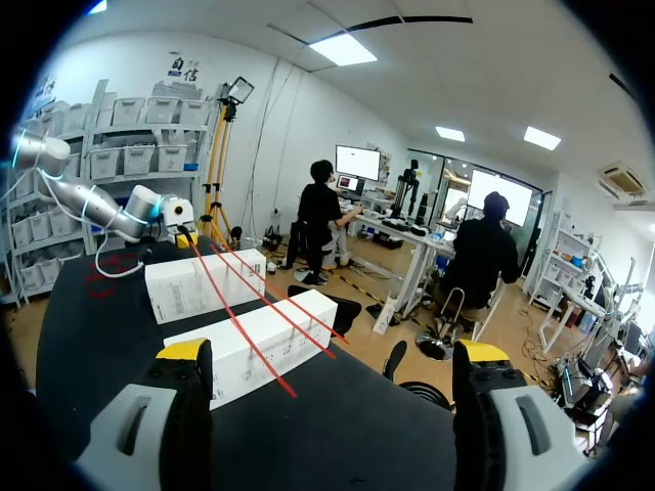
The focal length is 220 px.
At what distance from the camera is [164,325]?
324mm

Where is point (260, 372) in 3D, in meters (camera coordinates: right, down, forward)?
(-0.108, 0.182, 0.271)

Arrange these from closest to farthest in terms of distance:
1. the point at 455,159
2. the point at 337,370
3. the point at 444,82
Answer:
the point at 337,370 < the point at 444,82 < the point at 455,159

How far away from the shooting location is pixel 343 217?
1958mm

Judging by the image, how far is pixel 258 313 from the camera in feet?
0.98

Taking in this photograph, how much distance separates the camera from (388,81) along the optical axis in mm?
2304

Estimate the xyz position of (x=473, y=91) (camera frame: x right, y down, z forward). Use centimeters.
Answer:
(175.1, -198.2, 169.8)

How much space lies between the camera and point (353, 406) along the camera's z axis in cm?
27.9

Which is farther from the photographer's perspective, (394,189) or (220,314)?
(394,189)

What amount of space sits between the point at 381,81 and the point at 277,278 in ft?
9.88

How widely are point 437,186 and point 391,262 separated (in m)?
3.32

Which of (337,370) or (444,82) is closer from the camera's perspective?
(337,370)

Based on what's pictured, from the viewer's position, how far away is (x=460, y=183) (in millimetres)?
4844

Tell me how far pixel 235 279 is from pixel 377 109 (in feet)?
14.60

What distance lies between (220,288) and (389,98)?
3.85 m

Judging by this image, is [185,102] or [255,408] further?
[185,102]

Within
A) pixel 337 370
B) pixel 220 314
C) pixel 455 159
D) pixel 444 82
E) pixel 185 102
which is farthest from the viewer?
pixel 455 159

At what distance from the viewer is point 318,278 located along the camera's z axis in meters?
2.21

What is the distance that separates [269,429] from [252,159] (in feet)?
9.18

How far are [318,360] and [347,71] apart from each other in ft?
10.81

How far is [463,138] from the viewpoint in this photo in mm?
3525

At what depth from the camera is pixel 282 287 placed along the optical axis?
6.405 ft

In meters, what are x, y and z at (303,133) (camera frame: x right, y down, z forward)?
(-0.439, -1.737, 2.858)
